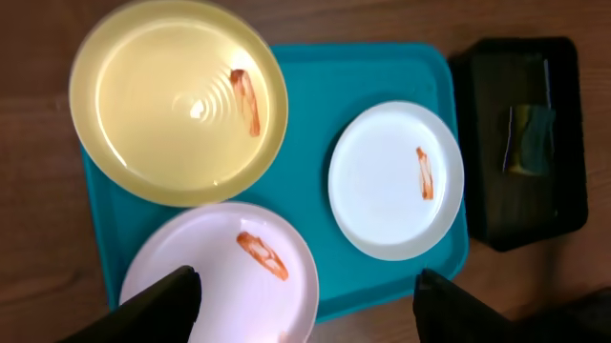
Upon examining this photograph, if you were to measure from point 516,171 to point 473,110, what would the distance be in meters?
0.13

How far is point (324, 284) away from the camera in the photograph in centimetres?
35.8

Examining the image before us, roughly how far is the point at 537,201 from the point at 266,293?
0.42m

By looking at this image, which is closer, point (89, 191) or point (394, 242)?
point (89, 191)

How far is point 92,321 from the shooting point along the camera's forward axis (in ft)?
0.95

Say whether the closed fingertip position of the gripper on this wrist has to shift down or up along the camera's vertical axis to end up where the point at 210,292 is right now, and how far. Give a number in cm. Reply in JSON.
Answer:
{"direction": "down", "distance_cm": 8.7}

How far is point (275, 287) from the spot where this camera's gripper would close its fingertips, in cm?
25.1

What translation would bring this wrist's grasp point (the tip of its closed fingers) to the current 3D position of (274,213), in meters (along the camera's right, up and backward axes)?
(-0.032, -0.008, -0.219)

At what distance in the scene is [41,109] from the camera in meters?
0.28

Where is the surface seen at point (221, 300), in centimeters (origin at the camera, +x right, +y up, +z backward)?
(-8.7, -12.9, -31.1)

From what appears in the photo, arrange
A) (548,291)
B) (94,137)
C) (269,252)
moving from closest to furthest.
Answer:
(94,137) → (269,252) → (548,291)

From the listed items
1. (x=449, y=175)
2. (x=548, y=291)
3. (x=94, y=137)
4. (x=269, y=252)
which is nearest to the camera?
(x=94, y=137)

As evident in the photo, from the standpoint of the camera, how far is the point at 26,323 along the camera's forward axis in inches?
10.74

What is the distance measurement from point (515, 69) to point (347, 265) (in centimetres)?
36.7

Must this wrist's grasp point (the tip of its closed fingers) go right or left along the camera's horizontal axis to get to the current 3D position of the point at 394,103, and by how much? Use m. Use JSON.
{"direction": "right", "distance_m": 0.103}

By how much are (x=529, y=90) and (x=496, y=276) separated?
0.905ft

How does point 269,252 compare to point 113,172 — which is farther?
point 269,252

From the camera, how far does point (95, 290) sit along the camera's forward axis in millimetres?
288

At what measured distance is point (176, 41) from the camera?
0.28 m

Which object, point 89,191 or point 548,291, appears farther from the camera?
point 548,291

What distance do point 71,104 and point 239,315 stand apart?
24.5cm

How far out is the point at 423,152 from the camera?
15.43 inches

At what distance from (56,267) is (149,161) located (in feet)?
0.41

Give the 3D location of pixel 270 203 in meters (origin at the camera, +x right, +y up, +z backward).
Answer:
(-0.040, -0.034, -0.336)

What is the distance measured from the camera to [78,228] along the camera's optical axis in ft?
0.93

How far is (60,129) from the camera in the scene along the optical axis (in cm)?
27.9

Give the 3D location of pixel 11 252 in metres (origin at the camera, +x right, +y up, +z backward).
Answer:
(-0.258, -0.071, -0.268)
